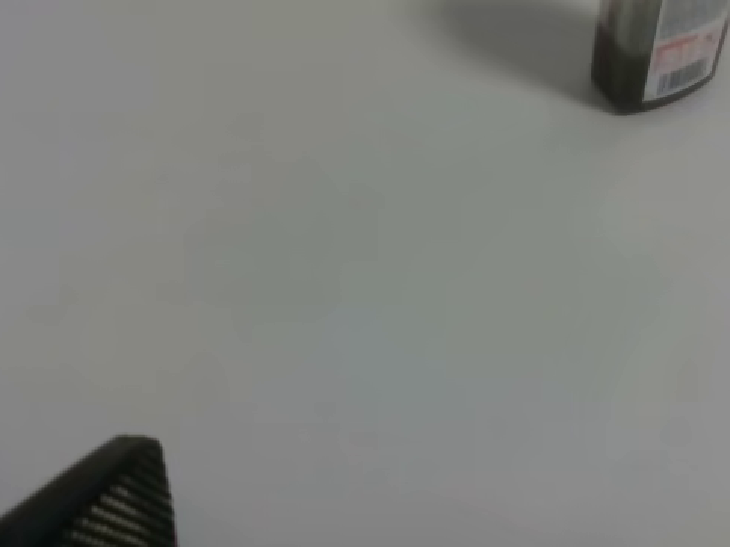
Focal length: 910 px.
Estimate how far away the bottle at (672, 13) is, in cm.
41.9
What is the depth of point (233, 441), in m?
0.336
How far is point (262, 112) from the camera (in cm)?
45.2
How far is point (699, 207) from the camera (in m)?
0.415
